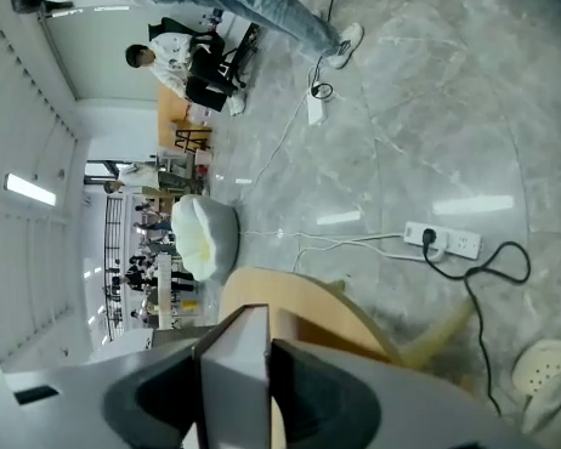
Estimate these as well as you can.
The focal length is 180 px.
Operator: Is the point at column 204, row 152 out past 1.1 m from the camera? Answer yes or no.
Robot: Yes.
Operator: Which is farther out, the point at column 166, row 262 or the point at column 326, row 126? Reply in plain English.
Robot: The point at column 166, row 262 is deeper.
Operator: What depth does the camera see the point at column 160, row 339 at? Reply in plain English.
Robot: I'd say 1.02 m.
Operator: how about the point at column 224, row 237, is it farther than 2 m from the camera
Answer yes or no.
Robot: No.
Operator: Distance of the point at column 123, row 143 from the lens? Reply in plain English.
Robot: 2.64 m.
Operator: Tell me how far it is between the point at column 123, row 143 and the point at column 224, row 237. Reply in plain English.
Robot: 3.35 m
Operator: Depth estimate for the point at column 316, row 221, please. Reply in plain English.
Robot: Estimated at 0.74 m.
